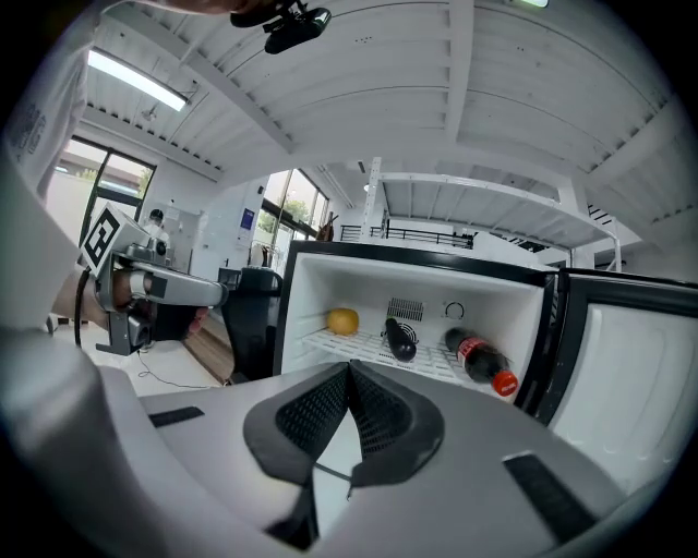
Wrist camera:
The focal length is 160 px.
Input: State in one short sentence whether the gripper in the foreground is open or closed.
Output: The gripper's fingertips are together, so it is closed.
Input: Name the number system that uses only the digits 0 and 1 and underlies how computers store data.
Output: The binary system
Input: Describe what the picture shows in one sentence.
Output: A fisheye view over a gripper faces an open fridge holding a round yellow fruit, a dark eggplant and a bottle of dark soda, with another handheld gripper device to the left in a bright, white-ceilinged room.
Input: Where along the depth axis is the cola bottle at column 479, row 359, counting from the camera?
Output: Depth: 7.4 in.
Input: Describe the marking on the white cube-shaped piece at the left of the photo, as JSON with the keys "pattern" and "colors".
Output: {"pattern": "square fiducial-style marker", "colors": ["black", "white"]}
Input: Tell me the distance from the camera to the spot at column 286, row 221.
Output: Roughly 182.7 in.
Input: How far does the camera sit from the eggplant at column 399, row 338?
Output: It's 10.9 in away.
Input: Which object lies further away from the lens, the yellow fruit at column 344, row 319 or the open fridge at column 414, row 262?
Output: The yellow fruit is farther.
